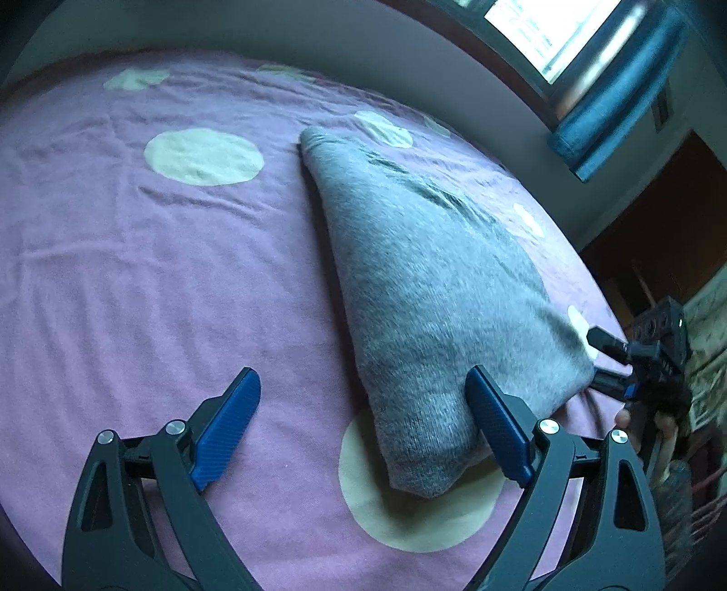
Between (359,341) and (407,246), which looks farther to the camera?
(407,246)

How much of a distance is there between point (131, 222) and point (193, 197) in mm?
47

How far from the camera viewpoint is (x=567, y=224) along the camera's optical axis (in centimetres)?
140.9

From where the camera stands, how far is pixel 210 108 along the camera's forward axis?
0.221 meters

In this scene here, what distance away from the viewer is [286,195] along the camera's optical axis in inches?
7.62

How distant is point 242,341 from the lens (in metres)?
0.122

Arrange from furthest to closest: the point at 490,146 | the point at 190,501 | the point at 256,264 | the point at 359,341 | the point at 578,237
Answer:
1. the point at 578,237
2. the point at 490,146
3. the point at 256,264
4. the point at 359,341
5. the point at 190,501

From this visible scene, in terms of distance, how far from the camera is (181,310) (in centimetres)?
11.4

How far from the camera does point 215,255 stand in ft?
0.456

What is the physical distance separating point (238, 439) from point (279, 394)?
34 millimetres

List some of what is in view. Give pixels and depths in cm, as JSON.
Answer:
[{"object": "bed", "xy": [136, 282], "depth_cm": 10.8}, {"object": "folded grey sweater", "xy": [435, 291], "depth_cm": 13.8}]

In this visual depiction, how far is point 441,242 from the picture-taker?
0.175m

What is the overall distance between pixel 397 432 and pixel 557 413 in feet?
0.668

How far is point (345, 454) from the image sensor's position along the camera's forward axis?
0.372 ft

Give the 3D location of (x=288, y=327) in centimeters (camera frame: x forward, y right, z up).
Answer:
(13.9, -3.7, -1.6)

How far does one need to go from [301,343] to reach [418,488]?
0.291ft

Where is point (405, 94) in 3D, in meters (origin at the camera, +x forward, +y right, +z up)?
(0.580, 0.113, 0.520)

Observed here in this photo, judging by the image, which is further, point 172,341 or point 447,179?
point 447,179
